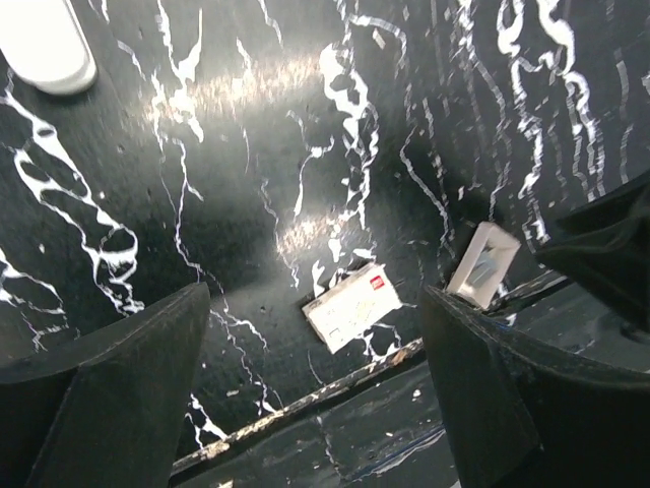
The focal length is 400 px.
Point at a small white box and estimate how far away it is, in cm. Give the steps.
Location: (364, 297)
Opposite edges: (316, 331), (389, 282)
Apparent span = √((389 - 316)² + (331 - 282)²) = 88 px
Physical span ≈ 5.4 cm
Distance = focal length × physical span / apparent span = 400 × 5.4 / 88 = 24.5 cm
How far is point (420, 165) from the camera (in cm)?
26.3
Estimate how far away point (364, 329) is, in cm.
24.8
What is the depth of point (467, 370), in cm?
10.2
